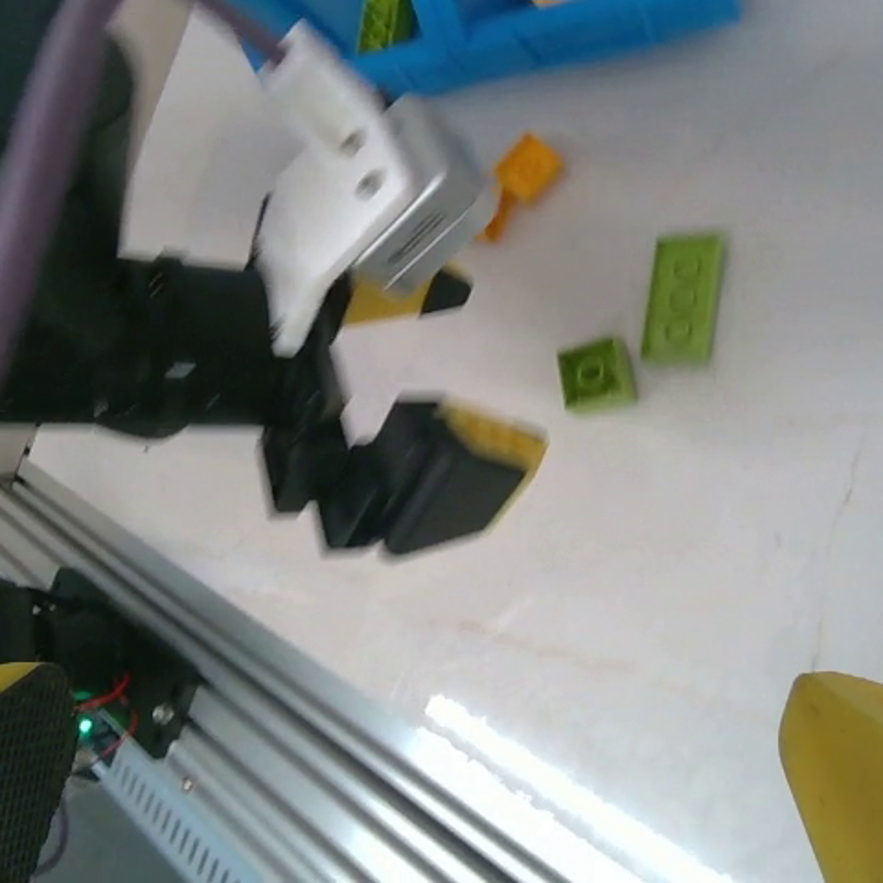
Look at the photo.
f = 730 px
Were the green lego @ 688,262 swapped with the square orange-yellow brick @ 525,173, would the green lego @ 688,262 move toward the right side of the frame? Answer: no
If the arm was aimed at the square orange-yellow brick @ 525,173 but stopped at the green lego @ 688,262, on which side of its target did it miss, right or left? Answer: right
